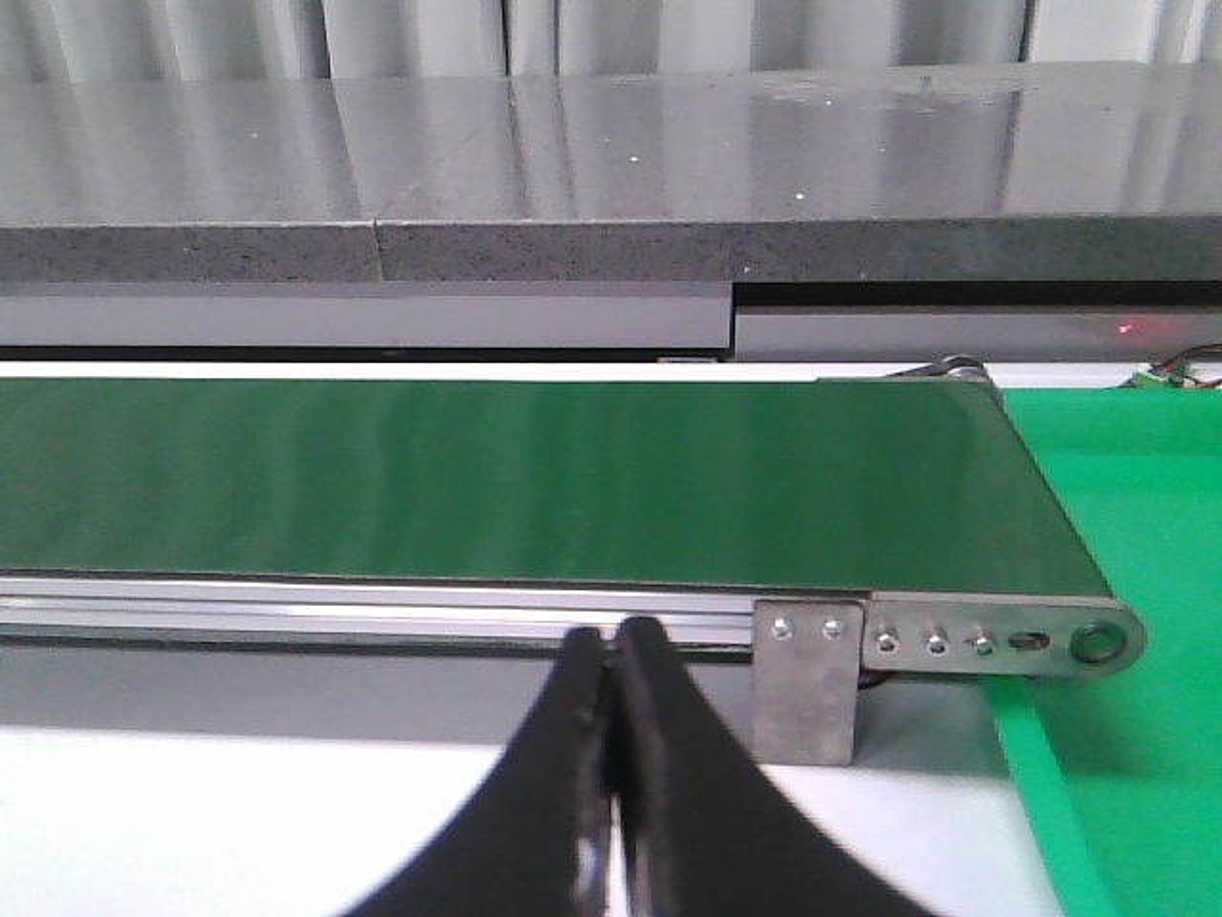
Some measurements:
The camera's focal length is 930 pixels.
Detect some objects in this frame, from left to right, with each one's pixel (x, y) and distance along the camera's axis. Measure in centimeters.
green conveyor belt: [927, 486]; 34.5 cm
green conveyor belt: [1119, 778]; 30.8 cm

